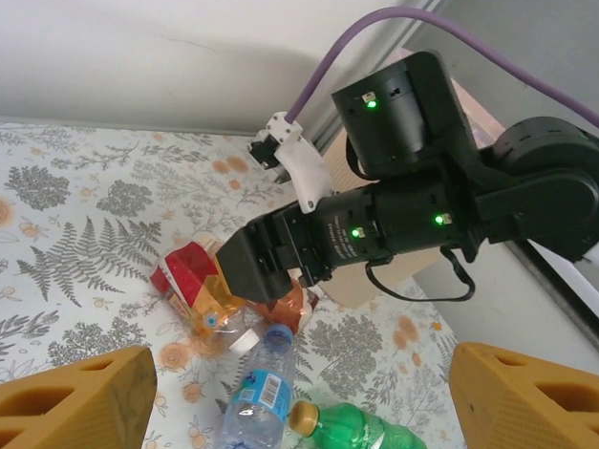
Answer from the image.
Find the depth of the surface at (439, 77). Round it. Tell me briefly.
21 centimeters.
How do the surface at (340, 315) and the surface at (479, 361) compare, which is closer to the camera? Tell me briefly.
Closer: the surface at (479, 361)
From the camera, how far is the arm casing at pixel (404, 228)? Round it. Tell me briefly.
Looks like 25 centimeters.
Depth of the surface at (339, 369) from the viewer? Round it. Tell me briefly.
Close to 49 centimeters.
